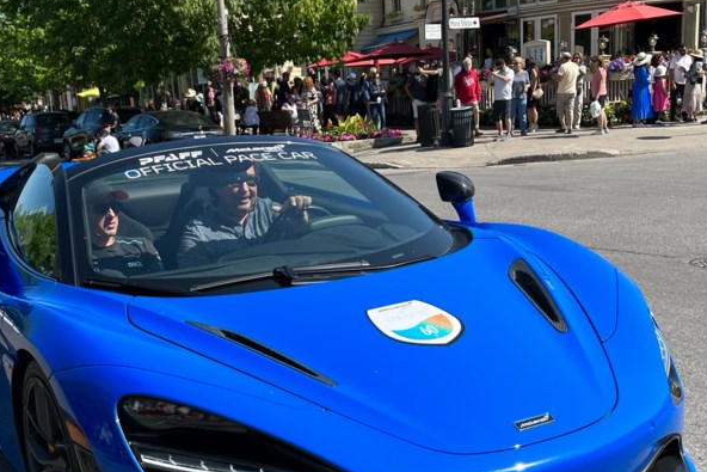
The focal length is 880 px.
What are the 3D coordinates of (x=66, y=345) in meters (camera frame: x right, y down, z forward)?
(-0.87, 0.33, 2.59)

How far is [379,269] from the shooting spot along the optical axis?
323cm

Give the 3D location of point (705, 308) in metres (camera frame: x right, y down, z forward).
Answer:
(2.27, 0.47, 5.92)

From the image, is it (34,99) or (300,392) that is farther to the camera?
(34,99)

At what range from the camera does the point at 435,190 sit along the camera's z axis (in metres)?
13.2

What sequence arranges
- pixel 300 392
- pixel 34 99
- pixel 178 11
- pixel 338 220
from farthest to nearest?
pixel 34 99, pixel 178 11, pixel 338 220, pixel 300 392

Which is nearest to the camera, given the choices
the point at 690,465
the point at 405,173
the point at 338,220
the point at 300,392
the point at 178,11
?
the point at 300,392

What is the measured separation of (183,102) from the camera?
3288cm

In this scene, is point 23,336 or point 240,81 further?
point 240,81

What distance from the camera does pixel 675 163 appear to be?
15229mm

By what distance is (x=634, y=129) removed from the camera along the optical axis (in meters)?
21.0

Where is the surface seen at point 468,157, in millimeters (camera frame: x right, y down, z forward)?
(2302, -1584, 18048)

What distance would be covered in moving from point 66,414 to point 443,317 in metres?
1.19

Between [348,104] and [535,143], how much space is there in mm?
9199

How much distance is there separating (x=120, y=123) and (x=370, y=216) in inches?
944

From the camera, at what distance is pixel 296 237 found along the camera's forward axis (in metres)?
3.53

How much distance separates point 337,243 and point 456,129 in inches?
657

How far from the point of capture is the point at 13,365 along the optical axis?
9.81 feet

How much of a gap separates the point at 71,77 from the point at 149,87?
11.2ft

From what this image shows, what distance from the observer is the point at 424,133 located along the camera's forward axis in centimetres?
2088

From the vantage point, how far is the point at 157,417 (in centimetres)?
229

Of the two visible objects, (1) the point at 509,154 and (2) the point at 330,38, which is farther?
(2) the point at 330,38

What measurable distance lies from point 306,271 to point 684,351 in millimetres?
2795
